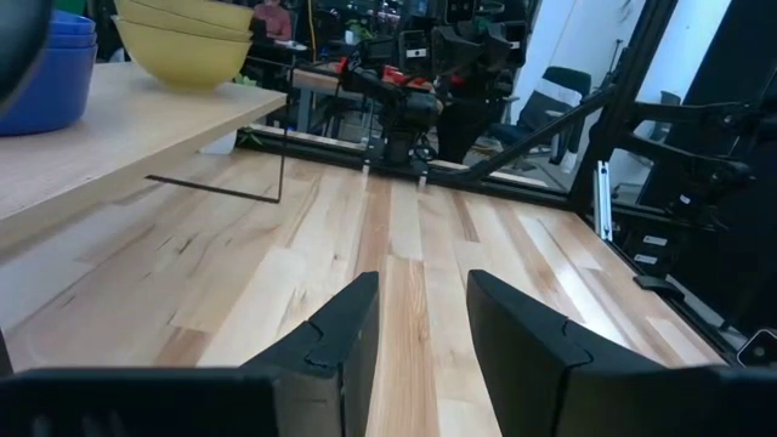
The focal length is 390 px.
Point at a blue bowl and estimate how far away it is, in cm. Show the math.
Pixel: (50, 107)
Edge pixels: (30, 133), (87, 47)
Apparent size = √((87 − 30)² + (133 − 47)²) = 103 px
True size ≈ 5.7 cm
Depth = focal length × true size ÷ apparent size = 390 × 5.7 ÷ 103 = 21.6 cm
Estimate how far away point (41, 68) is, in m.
0.202
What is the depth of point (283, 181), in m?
0.643
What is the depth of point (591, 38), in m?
3.513
